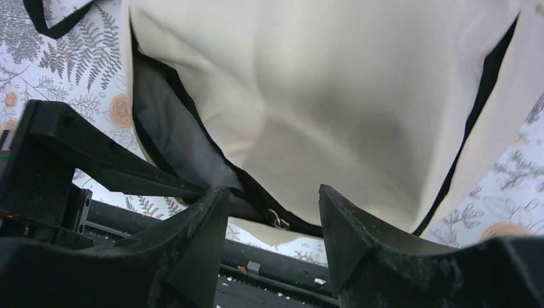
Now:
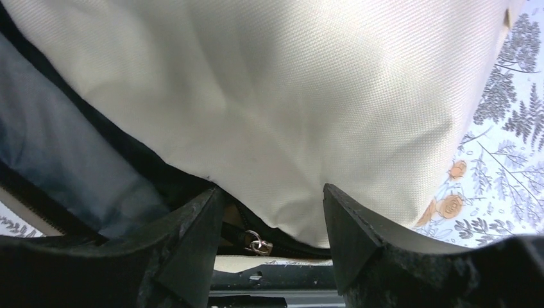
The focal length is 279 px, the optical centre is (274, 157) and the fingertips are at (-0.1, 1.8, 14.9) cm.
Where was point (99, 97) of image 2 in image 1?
[210, 123]
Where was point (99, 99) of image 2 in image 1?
[210, 124]
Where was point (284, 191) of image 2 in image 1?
[302, 183]
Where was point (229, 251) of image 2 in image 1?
[260, 221]
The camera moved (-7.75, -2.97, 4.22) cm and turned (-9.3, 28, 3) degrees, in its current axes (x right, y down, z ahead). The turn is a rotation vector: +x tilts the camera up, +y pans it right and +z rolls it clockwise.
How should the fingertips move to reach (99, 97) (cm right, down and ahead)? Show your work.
Same point in image 1: (210, 123)
Lens distortion: small
Corrected for the turn = (210, 123) rotated by (9.3, -28, -3) degrees = (21, 66)
Shift in x = 21 - 99 = -78 px
Pixels from centre = 21 - 274 = -253 px
Depth = (focal length * move right - pixels from centre * move ahead) / shift = (279 * (-7.75) - (-253) * 4.22) / (-78) = (-2162.25 - (-1067.66)) / (-78) = -1094.59 / (-78) = 14.0 cm
Right of the camera = (x - centre x) * depth / focal length = (99 - 274) * 14.0 / 279 = -8.8 cm
Down from the camera = (y - centre y) * depth / focal length = (97 - 157) * 14.0 / 279 = -3.0 cm
From the fingertips = (right, down, depth) - fingertips = (-8.8, -3.0, 14.0) - (-0.1, 1.8, 14.9) = (-8.7, -4.8, -0.9) cm
Would the fingertips close on that exact spot? no
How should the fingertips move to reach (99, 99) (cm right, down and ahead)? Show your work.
Same point in image 1: (210, 124)
Lens distortion: small
Corrected for the turn = (210, 124) rotated by (9.3, -28, -3) degrees = (21, 67)
Shift in x = 21 - 99 = -78 px
Pixels from centre = 21 - 274 = -253 px
Depth = (focal length * move right - pixels from centre * move ahead) / shift = (279 * (-7.75) - (-253) * 4.22) / (-78) = (-2162.25 - (-1067.66)) / (-78) = -1094.59 / (-78) = 14.0 cm
Right of the camera = (x - centre x) * depth / focal length = (99 - 274) * 14.0 / 279 = -8.8 cm
Down from the camera = (y - centre y) * depth / focal length = (99 - 157) * 14.0 / 279 = -2.9 cm
From the fingertips = (right, down, depth) - fingertips = (-8.8, -2.9, 14.0) - (-0.1, 1.8, 14.9) = (-8.7, -4.7, -0.9) cm
Would the fingertips close on that exact spot? no
